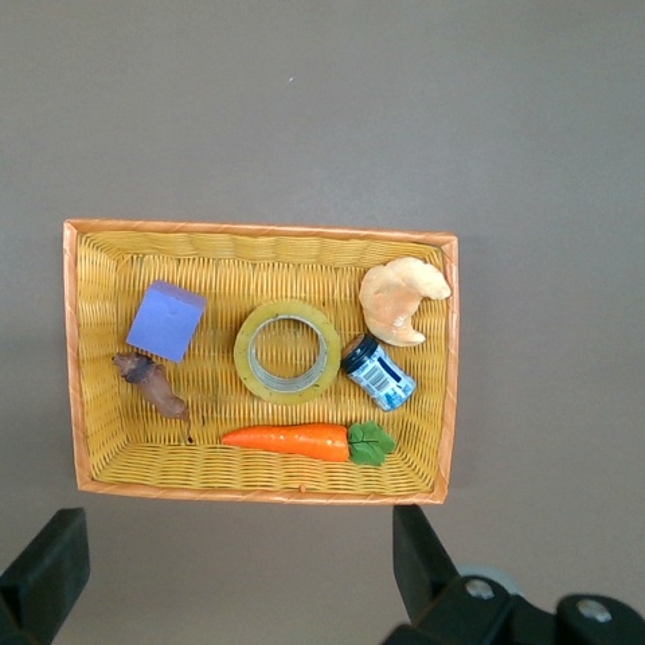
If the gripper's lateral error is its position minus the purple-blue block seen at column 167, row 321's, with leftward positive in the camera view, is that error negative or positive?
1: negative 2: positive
1
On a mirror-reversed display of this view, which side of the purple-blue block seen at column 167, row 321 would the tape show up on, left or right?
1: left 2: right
1
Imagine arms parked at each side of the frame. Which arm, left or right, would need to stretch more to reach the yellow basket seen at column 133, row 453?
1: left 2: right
2
